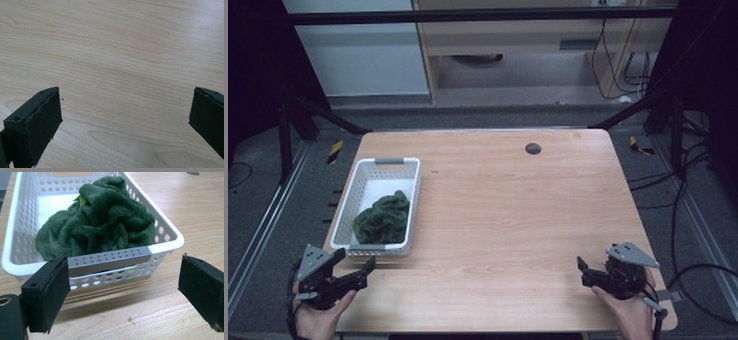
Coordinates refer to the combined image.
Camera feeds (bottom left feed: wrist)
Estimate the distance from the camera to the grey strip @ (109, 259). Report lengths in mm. 134mm.
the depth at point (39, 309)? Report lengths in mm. 64mm.
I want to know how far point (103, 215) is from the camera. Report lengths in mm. 179mm.
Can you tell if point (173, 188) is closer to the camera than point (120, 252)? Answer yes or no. No.
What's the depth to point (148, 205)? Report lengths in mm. 208mm.
